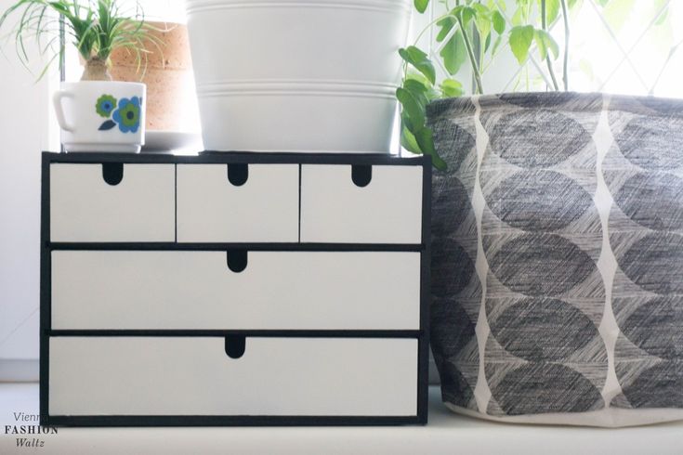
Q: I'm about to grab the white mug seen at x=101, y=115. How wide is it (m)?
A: approximately 0.095 m
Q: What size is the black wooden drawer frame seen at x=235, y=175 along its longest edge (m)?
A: approximately 0.410 m
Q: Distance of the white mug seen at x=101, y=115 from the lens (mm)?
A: approximately 1342 mm
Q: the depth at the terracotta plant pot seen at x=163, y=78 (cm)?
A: approximately 146.1 cm
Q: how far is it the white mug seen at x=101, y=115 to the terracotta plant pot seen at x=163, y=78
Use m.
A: approximately 0.138 m
